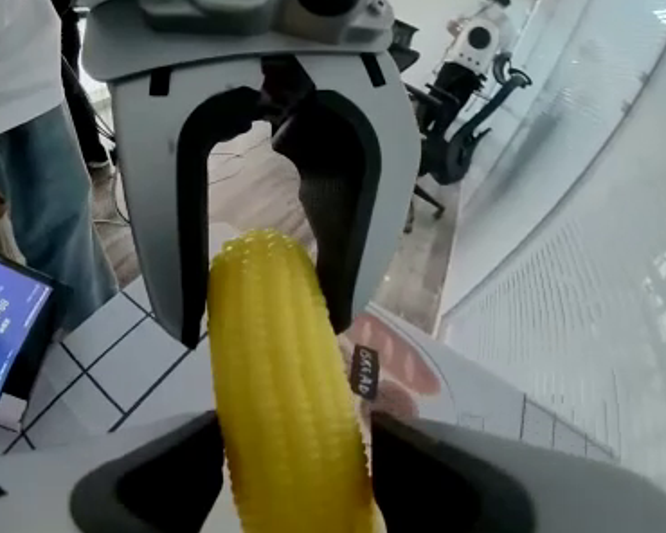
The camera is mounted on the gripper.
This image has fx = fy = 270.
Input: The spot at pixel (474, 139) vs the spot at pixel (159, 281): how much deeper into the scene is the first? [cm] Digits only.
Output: 131.4
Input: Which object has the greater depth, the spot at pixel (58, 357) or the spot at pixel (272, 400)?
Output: spot at pixel (58, 357)
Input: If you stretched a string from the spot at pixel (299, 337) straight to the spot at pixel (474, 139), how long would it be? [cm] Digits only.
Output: 168.9
